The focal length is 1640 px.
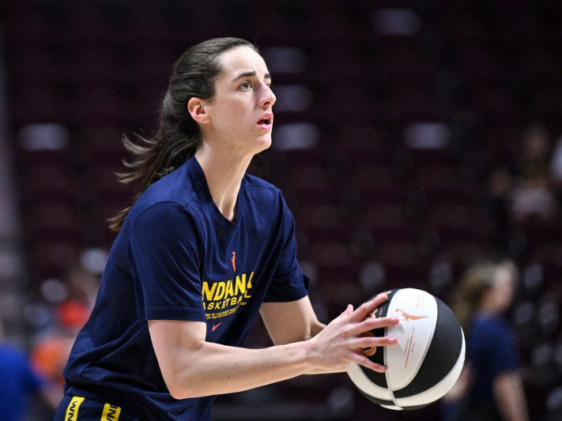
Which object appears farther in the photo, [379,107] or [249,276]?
[379,107]

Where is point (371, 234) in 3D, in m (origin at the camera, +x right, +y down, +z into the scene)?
(0.97, 0.26, 17.62)

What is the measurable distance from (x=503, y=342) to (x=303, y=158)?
8.34m

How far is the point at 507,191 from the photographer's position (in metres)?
17.7

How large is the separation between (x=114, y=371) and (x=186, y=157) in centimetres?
83

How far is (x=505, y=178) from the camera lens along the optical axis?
17887 mm

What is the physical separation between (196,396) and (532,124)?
1508 centimetres

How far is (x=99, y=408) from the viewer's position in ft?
16.6

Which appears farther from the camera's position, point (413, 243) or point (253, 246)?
point (413, 243)

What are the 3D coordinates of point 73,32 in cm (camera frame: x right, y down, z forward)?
(-271, -232, 2146)

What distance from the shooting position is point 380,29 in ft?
73.9

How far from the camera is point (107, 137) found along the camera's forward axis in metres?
19.5

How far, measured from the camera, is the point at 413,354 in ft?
16.2

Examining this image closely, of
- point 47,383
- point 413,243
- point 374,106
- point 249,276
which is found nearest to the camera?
point 249,276

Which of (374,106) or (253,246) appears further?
(374,106)

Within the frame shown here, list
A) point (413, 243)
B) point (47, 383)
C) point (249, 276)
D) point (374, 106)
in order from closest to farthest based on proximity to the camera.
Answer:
point (249, 276)
point (47, 383)
point (413, 243)
point (374, 106)

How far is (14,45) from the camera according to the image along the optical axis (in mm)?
21012

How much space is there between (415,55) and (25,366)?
35.2ft

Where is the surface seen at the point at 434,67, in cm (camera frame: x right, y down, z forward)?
(203, -189, 2169)

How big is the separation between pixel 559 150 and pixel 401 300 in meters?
13.6

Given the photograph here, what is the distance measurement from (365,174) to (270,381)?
14.0 m

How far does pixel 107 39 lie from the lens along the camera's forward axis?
70.4 ft

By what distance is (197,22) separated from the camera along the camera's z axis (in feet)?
72.1
